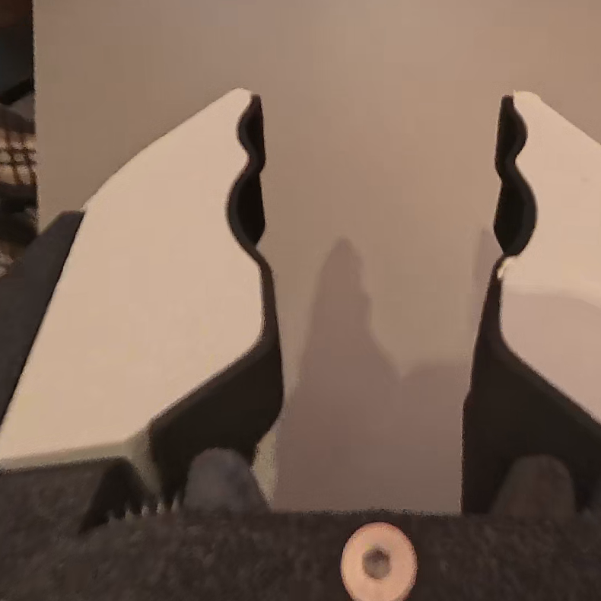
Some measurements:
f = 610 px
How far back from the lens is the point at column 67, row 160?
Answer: 36.7 centimetres
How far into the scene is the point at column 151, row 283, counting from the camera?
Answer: 8.4 centimetres
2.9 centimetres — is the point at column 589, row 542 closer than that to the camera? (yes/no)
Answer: No
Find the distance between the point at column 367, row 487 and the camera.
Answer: 25.0 centimetres
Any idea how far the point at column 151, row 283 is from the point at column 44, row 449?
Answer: 2.2 centimetres
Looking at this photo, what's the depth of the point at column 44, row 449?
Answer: 7.1 centimetres
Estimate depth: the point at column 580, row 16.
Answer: 26.8 centimetres
